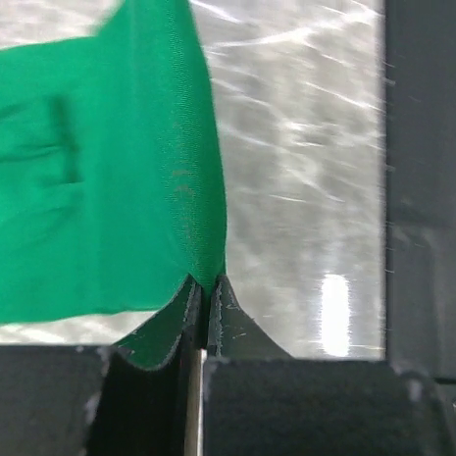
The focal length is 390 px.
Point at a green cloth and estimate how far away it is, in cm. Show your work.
Location: (69, 193)
Edge pixels: (40, 44), (75, 314)
Size in pixels = √((75 - 40)² + (314 - 44)²) = 272 px
Physical size ≈ 21.2 cm
Depth = focal length · physical size / size in pixels = 390 · 21.2 / 272 = 30.4 cm
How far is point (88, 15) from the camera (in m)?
0.299
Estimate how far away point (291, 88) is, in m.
0.285
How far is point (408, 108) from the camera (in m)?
0.276
